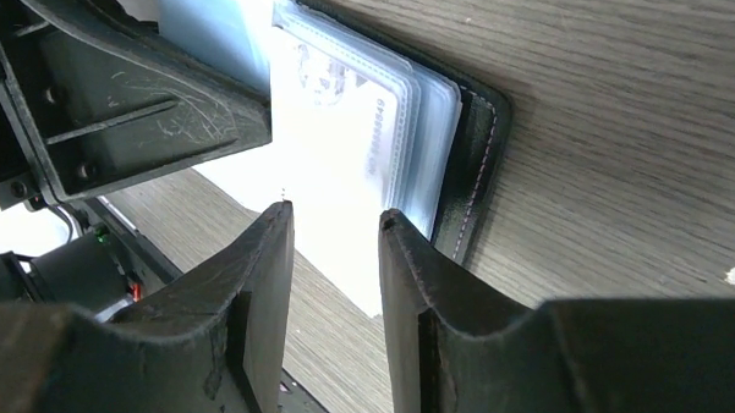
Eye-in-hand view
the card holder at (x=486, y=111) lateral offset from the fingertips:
37 mm right
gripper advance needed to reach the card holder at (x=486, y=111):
8 mm
